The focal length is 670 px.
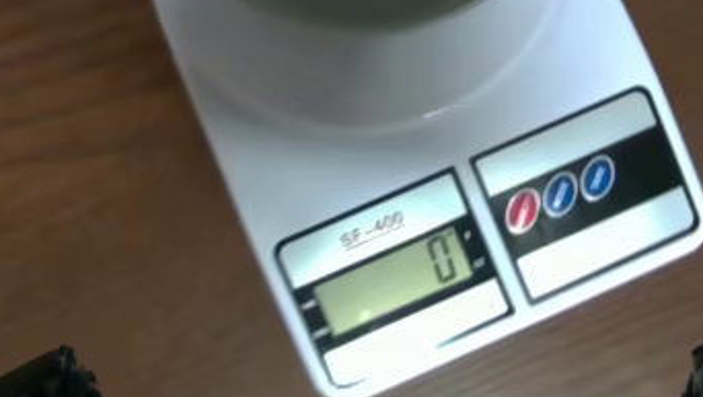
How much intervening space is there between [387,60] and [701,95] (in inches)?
5.08

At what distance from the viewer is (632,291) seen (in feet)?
0.802

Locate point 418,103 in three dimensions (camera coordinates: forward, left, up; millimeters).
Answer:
(213, -22, 30)

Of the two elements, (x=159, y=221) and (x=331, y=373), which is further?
(x=159, y=221)

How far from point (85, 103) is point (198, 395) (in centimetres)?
11.7

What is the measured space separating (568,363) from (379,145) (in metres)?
0.107

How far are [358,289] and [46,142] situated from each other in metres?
0.131

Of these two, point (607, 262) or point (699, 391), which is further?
point (607, 262)

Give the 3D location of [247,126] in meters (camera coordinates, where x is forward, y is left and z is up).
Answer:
(0.230, 0.035, 0.025)

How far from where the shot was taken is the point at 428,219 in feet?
0.751

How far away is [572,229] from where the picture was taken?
0.229 m

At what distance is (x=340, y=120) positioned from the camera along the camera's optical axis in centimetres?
21.5

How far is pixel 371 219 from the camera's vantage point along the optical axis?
22.9 centimetres

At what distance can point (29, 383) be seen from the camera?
0.087 metres

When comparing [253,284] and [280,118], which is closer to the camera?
[280,118]

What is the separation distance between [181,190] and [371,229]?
0.249 ft

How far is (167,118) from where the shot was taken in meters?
0.256

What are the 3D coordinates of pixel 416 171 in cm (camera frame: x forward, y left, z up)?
(22.8, -2.2, 0.9)

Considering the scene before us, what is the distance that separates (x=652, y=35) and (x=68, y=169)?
22.8cm

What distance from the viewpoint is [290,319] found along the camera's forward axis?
23.2cm

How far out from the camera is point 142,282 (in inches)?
10.01

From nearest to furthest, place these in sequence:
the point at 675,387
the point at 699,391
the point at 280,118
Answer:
the point at 699,391 < the point at 280,118 < the point at 675,387

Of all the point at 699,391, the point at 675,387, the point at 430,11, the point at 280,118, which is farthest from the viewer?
the point at 675,387
